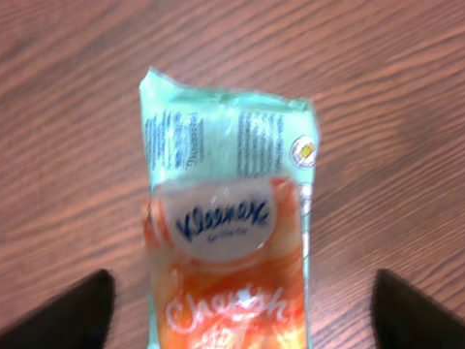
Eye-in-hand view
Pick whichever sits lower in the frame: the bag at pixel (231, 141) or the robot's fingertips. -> the robot's fingertips
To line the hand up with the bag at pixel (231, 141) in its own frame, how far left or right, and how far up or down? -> 0.1 in left; 1.2 in up
